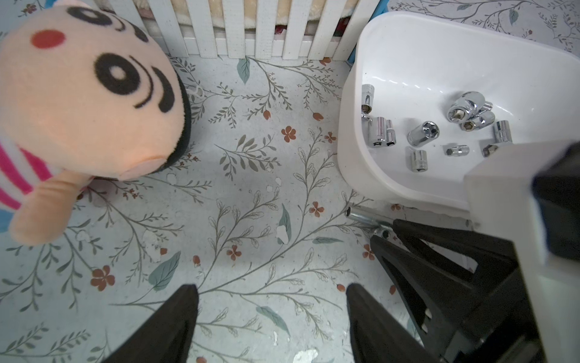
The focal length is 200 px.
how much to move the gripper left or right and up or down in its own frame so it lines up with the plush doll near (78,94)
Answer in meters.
Left by 0.100 m / up by 0.078 m
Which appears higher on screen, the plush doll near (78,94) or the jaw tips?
The plush doll near (78,94)
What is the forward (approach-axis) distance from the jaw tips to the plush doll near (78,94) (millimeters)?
48 mm
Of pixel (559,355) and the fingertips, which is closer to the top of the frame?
The fingertips
